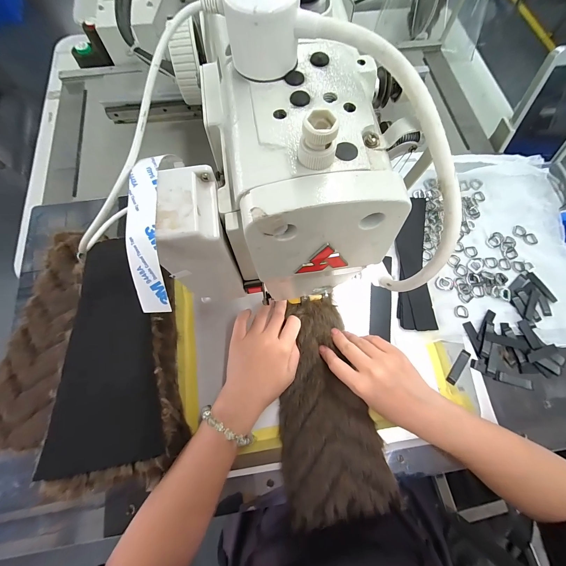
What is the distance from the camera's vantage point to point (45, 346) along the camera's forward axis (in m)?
0.34

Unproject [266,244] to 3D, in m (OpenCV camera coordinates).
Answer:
(-0.010, -0.023, 0.155)

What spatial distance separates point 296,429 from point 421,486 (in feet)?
0.99

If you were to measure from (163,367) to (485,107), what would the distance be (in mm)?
1011

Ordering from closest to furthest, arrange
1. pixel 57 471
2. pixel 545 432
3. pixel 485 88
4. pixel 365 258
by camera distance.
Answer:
pixel 365 258
pixel 57 471
pixel 545 432
pixel 485 88

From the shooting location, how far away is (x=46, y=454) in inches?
10.25

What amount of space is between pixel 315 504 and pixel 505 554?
32.82 inches

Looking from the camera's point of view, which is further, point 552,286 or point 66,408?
point 552,286

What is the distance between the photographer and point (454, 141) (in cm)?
50.1

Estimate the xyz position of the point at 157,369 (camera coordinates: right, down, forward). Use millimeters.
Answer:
(-141, 97, 296)

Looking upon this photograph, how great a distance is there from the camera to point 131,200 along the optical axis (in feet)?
0.47

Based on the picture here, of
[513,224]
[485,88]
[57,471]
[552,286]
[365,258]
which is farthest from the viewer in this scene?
[485,88]

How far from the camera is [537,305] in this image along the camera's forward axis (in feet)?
1.26

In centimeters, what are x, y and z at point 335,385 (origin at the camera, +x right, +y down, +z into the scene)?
(6.4, 12.5, 32.1)

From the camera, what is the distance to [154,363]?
0.30 metres

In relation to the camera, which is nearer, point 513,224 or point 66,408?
point 66,408

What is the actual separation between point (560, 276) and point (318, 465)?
44.3cm

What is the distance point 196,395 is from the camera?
34.0 centimetres

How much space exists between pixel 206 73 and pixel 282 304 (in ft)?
0.85

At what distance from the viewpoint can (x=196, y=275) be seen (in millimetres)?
188

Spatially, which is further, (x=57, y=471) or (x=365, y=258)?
(x=57, y=471)

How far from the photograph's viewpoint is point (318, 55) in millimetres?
163
